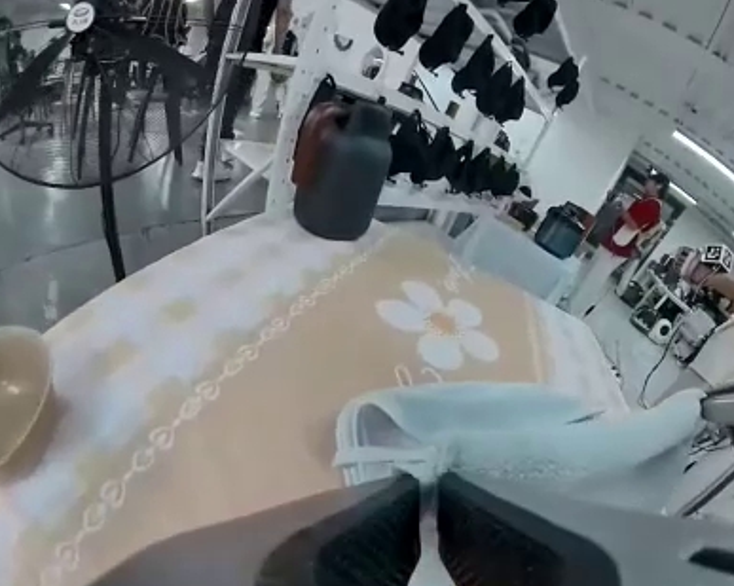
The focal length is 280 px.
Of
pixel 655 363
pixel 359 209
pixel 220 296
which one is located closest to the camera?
pixel 220 296

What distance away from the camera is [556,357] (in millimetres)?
386

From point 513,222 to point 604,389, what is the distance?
1547 mm

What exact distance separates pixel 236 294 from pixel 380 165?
0.932 feet

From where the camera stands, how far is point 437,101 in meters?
4.43

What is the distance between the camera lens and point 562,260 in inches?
58.18

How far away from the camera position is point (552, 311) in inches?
20.73

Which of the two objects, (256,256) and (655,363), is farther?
(655,363)

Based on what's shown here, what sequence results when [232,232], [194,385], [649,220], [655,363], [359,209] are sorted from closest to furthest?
[194,385] < [232,232] < [359,209] < [649,220] < [655,363]

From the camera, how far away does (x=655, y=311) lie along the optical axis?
321.2cm

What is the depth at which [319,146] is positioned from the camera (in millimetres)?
371

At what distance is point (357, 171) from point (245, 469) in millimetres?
397

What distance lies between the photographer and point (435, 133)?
1138 millimetres

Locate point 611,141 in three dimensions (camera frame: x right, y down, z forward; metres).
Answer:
(4.206, -2.948, 3.790)

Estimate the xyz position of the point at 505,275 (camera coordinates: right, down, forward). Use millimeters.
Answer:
(837, -121, 1622)

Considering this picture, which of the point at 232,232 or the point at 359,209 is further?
the point at 359,209

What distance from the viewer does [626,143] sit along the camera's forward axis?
365.9 centimetres

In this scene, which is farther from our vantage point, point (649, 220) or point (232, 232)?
point (649, 220)

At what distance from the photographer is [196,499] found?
0.14 m

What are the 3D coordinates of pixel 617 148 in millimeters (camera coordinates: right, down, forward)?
(4351, -2838, 3801)

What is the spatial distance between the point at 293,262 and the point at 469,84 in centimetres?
111.5

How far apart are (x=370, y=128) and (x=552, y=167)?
5.74 meters

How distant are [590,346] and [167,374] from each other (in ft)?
2.16
